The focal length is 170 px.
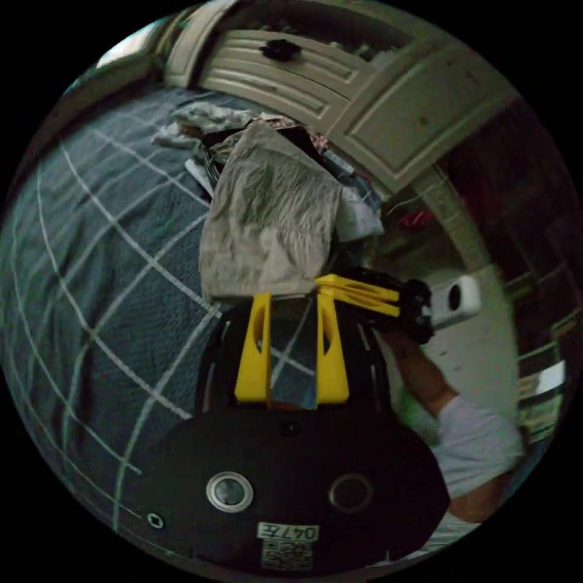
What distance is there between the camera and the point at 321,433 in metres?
0.04

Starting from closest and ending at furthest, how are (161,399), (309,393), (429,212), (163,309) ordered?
(161,399), (163,309), (309,393), (429,212)

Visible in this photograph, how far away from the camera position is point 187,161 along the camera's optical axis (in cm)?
35.7

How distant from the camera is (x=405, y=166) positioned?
27.01 inches

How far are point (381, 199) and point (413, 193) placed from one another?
0.743 ft

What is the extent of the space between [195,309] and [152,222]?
0.816 ft

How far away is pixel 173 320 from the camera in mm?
279

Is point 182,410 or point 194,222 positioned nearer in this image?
point 182,410

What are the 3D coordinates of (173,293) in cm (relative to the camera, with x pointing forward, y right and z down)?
(29.4, -24.3, -0.6)

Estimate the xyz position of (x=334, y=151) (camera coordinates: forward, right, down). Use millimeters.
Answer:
(771, 240, -845)

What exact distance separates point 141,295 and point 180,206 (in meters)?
0.24

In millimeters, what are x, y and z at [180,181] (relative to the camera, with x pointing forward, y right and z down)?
(359, -327, -328)

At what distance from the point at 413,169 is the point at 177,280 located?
1.23 metres

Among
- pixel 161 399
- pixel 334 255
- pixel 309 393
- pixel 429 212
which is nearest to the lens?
pixel 161 399

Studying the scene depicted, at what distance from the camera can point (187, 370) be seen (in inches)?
10.33

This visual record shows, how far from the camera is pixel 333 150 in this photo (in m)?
0.77

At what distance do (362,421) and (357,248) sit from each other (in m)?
0.62

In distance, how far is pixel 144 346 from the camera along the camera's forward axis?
0.778 feet

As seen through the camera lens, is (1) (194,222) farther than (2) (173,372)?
Yes

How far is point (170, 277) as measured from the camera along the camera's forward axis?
29.9 centimetres

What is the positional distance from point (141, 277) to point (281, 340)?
0.33 meters

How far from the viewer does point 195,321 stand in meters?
0.30

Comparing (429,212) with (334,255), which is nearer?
(334,255)
